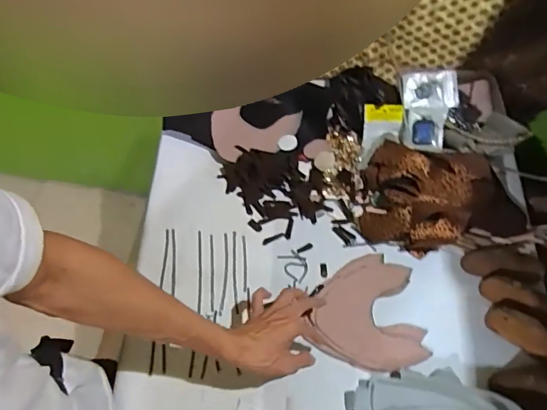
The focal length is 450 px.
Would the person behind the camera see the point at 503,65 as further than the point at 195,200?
Yes

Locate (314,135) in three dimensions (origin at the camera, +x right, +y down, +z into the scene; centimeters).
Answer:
(7.8, -13.2, 87.0)

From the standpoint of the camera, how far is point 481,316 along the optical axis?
736 mm

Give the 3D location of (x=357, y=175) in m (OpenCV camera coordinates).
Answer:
(0.154, -0.053, 0.827)

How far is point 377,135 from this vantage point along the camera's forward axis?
0.837 metres

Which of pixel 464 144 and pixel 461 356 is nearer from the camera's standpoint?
pixel 461 356

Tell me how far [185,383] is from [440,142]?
0.621 meters

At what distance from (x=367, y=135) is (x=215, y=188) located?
0.968 ft

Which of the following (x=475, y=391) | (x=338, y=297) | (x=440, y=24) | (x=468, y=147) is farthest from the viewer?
(x=440, y=24)

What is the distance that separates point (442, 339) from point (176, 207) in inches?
19.44

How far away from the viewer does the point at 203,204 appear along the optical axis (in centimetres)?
80.2

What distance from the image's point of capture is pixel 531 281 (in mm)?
763

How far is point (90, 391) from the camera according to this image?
543 mm

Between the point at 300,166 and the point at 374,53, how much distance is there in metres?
0.345

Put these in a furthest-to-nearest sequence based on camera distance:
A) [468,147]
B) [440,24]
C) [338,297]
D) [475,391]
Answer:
[440,24]
[468,147]
[338,297]
[475,391]

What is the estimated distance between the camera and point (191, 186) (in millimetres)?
814

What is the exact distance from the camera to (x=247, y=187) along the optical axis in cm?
81.5

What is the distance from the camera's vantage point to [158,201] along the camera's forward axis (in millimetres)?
787

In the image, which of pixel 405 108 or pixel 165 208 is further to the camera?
pixel 405 108

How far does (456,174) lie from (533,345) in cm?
29.7

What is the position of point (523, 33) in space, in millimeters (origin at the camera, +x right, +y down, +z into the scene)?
(489, -336, 898)

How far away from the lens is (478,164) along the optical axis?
2.595 ft

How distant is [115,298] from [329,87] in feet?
2.021
